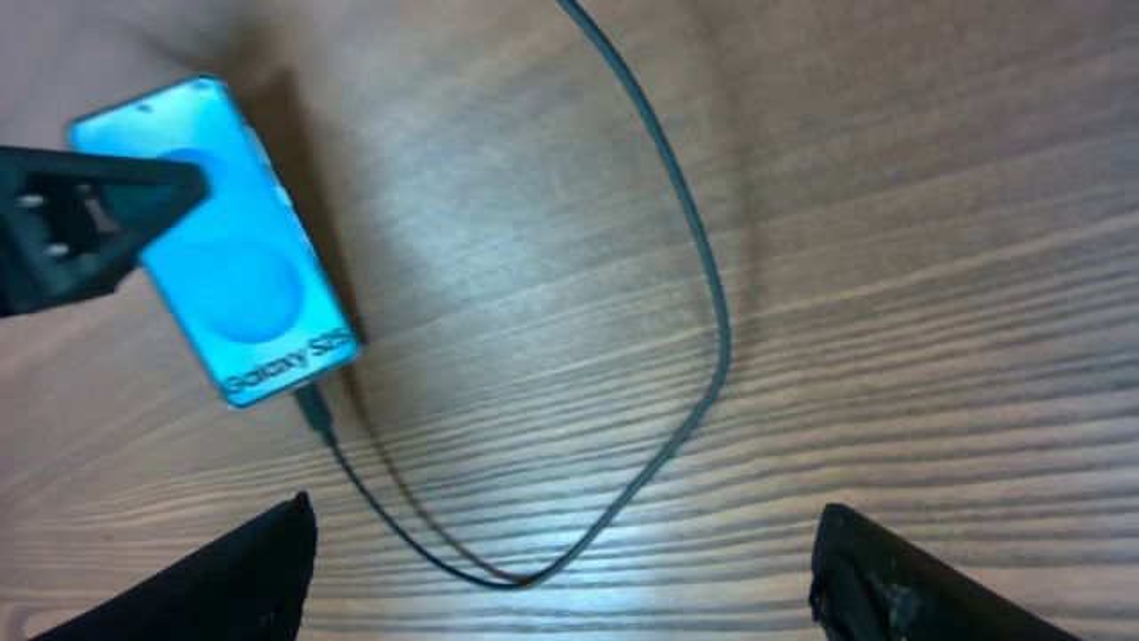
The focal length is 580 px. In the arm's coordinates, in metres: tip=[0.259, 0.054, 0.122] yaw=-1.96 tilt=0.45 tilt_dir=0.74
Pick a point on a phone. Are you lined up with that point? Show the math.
Phone: at (232, 264)
Going straight down, the gripper lands at: (711, 333)
Offset right in the picture: about -0.216 m
Offset up in the picture: about 0.016 m
Picture right, in the arm's axes = (cos(yaw), sin(yaw)) = (cos(-1.96), sin(-1.96)) = (-0.379, -0.925)
Picture up, in the arm's axes = (-sin(yaw), cos(yaw)) = (0.925, -0.379)
Move = offset right * picture right + offset up * picture up = -0.216 * (-0.379, -0.925) + 0.016 * (0.925, -0.379) = (0.097, 0.194) m
Target = tip + move = (0.259, 0.054) + (0.097, 0.194) = (0.356, 0.248) m
Length of the move = sqrt(0.097^2 + 0.194^2) = 0.217 m
Lined up (within 0.02 m)? 0.217 >= 0.02, so no
